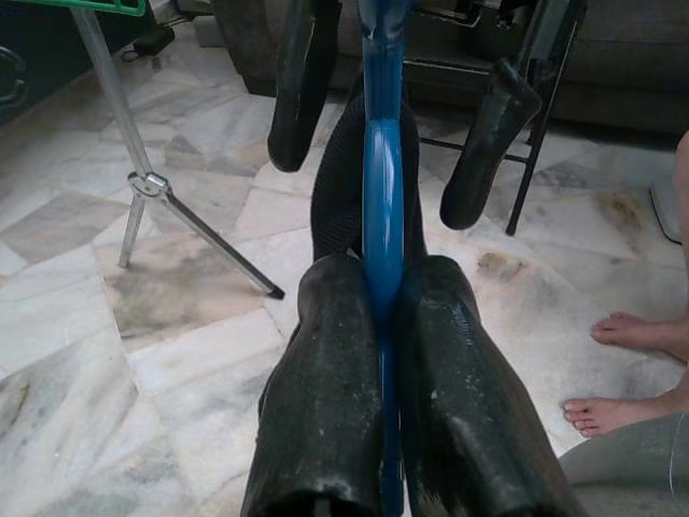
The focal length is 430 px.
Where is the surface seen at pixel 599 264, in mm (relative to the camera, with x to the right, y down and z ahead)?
(619, 5, 1053)

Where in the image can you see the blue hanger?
[381, 183]

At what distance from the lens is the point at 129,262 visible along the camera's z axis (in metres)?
1.093

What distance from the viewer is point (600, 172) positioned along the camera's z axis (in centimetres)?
128.7

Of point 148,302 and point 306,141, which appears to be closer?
point 306,141

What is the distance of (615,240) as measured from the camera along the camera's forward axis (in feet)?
3.624

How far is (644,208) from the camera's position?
118.6 cm

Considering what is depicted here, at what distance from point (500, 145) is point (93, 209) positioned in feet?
4.385

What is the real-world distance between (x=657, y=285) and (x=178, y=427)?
109.8cm

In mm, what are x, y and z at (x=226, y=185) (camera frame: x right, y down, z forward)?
(-352, -226, 1276)

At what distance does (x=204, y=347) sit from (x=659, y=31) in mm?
1338

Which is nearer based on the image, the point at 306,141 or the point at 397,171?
the point at 397,171

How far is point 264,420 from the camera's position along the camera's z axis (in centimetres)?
6.3

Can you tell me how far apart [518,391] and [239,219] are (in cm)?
116.9

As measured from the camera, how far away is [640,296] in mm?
990

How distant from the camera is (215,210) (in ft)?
3.958

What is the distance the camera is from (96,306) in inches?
39.59

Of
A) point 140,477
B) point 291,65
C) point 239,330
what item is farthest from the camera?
point 239,330
